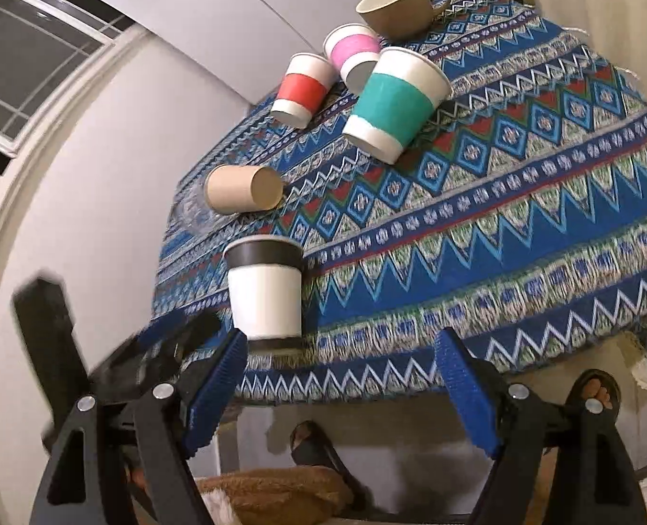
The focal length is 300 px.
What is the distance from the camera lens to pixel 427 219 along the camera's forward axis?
209 mm

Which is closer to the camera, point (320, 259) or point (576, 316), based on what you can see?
point (576, 316)

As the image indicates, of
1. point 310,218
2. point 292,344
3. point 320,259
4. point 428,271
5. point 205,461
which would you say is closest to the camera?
point 428,271

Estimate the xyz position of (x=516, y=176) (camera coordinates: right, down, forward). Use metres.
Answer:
(0.137, -0.062, 0.171)

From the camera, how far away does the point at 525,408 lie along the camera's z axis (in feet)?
0.200

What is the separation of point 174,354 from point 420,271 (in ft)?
0.557

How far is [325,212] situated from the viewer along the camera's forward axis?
0.932ft

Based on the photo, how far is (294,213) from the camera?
1.032 ft

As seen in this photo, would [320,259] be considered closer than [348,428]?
Yes

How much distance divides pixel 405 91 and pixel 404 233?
0.115m

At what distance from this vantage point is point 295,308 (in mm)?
238

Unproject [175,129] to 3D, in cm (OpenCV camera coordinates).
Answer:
(-64.6, -57.0, 105.9)

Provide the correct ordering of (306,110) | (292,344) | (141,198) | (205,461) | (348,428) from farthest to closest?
1. (141,198)
2. (205,461)
3. (348,428)
4. (306,110)
5. (292,344)

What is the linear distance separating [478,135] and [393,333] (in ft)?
0.567

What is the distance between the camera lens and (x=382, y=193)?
246 millimetres

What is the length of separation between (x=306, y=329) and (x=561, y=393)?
1.611ft

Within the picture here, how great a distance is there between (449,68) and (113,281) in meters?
0.937

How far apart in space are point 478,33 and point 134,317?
1009 mm

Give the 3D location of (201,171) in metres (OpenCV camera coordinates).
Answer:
(-0.263, -0.192, 0.569)

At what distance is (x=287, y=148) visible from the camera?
0.375m

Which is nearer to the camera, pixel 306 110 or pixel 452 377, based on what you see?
pixel 452 377

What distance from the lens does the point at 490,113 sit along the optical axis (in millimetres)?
196

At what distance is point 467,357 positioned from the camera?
0.284 feet
